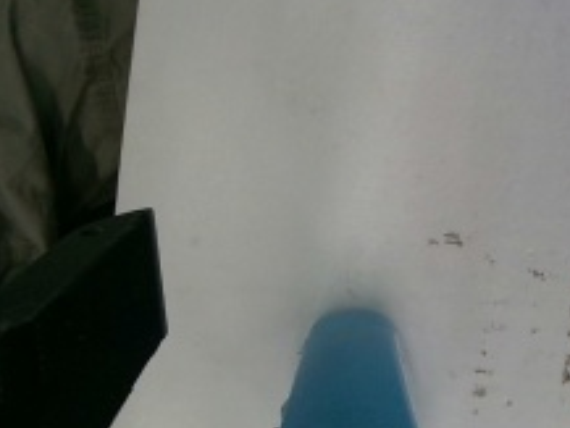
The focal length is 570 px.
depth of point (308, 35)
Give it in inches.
approx. 10.6 in

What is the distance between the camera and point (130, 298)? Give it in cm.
approx. 9.0 cm

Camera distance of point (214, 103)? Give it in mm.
approx. 277 mm

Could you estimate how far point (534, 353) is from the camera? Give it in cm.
approx. 26.0 cm

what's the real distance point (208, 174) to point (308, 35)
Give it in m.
approx. 0.081 m

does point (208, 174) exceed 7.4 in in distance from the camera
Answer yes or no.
yes

